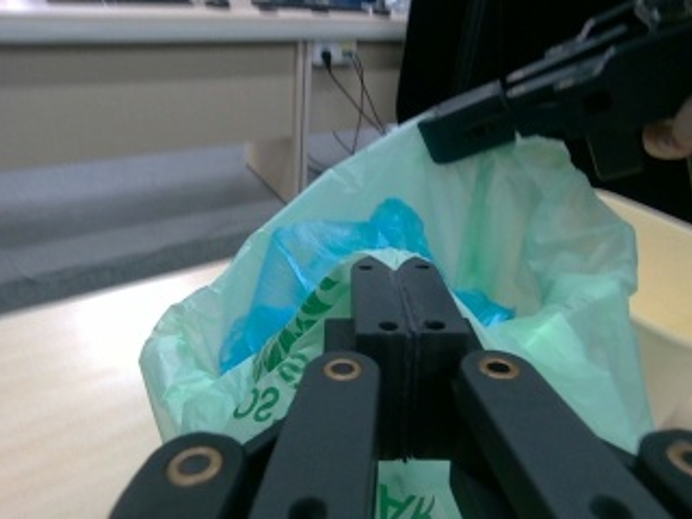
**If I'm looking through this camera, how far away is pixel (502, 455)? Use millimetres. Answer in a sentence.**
The distance between the lens and pixel (502, 455) is 57 millimeters.

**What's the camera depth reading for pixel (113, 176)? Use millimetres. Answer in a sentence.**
The distance between the lens and pixel (113, 176) is 2122 millimeters.

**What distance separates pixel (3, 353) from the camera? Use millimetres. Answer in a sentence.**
The picture puts pixel (3, 353) at a depth of 389 millimeters.

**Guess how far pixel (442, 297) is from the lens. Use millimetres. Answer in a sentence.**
The camera sees pixel (442, 297) at a depth of 94 millimeters.

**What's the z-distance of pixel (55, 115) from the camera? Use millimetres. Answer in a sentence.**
The distance from the camera to pixel (55, 115) is 1377 millimeters.

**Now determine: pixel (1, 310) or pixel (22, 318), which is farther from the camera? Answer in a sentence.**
Of pixel (1, 310) and pixel (22, 318), the one farther from the camera is pixel (1, 310).

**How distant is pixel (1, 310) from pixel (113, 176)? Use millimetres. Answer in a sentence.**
The actual distance between pixel (113, 176) and pixel (1, 310) is close to 956 millimeters.

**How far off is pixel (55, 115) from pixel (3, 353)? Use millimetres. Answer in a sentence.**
Taking depth into account, pixel (3, 353) and pixel (55, 115) are 1244 millimeters apart.

